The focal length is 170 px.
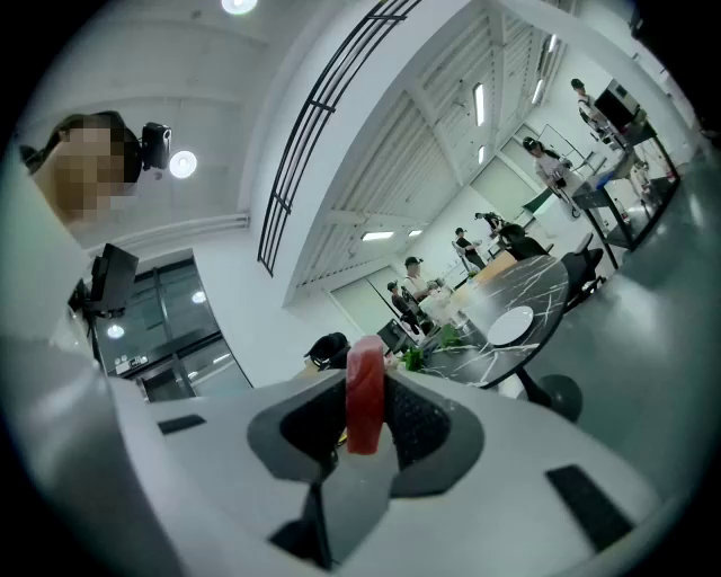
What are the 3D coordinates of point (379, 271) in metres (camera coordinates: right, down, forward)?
(0.496, -0.525, 5.781)

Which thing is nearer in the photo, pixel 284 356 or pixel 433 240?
pixel 284 356

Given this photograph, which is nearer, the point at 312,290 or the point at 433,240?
the point at 312,290

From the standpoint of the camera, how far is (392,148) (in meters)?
2.058

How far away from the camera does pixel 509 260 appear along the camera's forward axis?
4.919ft

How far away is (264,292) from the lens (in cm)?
314.6

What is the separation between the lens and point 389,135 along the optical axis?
5.965 ft

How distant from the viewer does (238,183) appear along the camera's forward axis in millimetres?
2989

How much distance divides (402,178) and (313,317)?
3.248 metres

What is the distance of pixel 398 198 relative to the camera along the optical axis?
3.402m

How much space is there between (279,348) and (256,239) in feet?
8.978

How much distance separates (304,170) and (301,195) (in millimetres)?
318

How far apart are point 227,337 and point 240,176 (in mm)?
3375

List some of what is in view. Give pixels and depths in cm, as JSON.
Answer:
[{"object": "plate", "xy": [510, 328], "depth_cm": 39.1}]

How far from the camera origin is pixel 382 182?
102.59 inches

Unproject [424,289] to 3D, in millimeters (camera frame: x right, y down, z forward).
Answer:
(837, 39, 2318)

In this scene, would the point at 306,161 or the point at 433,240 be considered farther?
the point at 433,240

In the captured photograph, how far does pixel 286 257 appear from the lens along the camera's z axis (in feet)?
8.419
